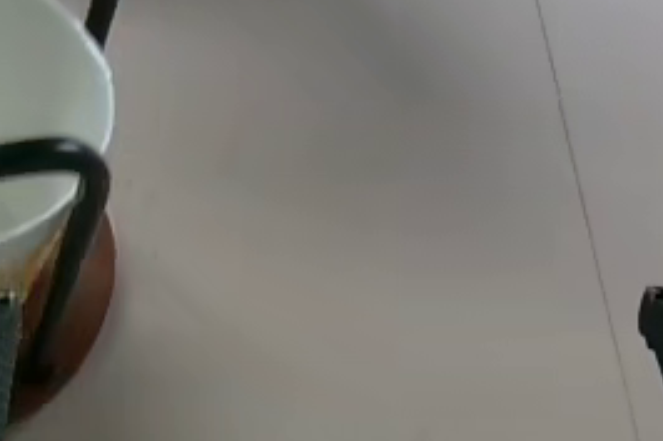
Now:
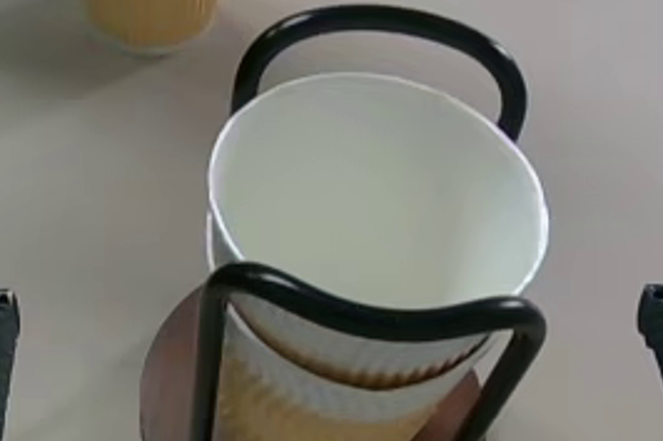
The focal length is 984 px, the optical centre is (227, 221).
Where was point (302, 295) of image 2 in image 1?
out of view
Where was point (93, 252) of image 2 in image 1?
out of view
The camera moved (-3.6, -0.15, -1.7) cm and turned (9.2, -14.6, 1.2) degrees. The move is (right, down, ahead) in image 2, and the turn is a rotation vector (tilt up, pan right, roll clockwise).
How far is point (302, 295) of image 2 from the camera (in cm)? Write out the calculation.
Same point in image 1: out of view, so can't triangulate
Depth: about 18.3 cm
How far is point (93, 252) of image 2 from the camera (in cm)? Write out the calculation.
Same point in image 1: out of view, so can't triangulate
Depth: about 33.5 cm
